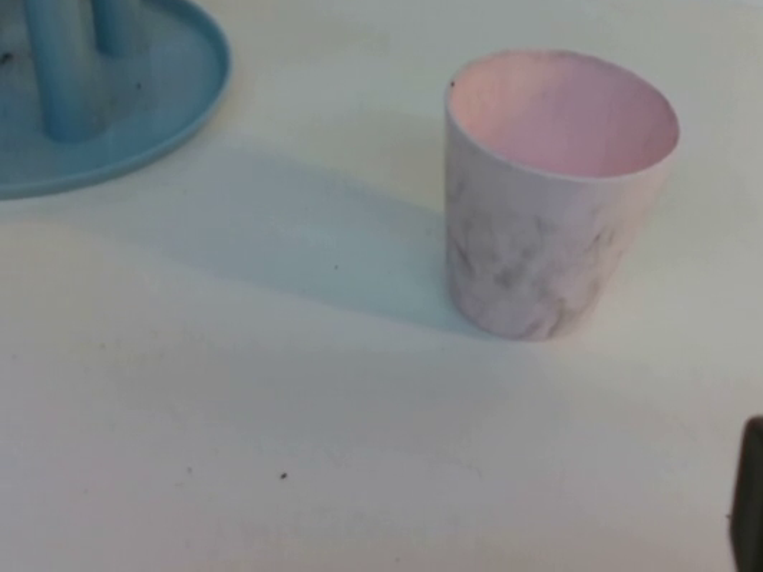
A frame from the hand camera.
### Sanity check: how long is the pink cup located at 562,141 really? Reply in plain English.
At its longest, the pink cup located at 562,141 measures roughly 3.9 in.

